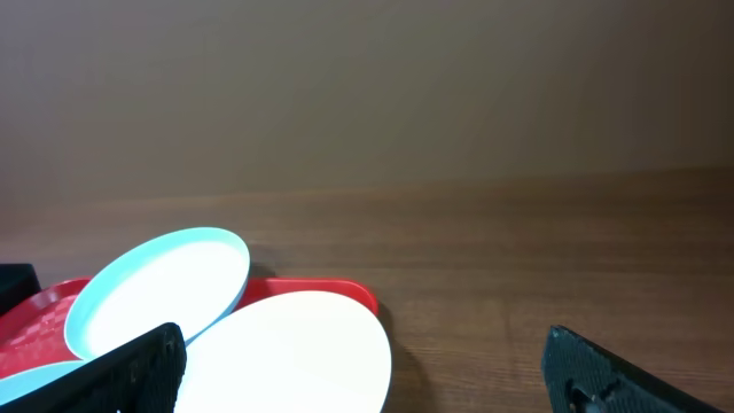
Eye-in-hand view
Tell me which of the spot at pixel (504, 395) and the spot at pixel (686, 163) sits nearer to the lens. Format: JSON
Answer: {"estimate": "spot at pixel (504, 395)"}
What's the distance from my viewpoint to the spot at pixel (502, 251), in centimeters? Format: JSON
Answer: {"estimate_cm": 42.0}
what is distance of the spot at pixel (284, 164) to the camera
Give it in centimeters. Format: JSON
Answer: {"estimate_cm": 62.9}
am i right that the spot at pixel (404, 289) is further from camera than the spot at pixel (321, 304)
Format: JSON
Answer: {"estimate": true}
Give the depth of the spot at pixel (594, 376) relative to the camera. Give it in centimeters. Format: JSON
Answer: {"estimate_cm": 7.4}
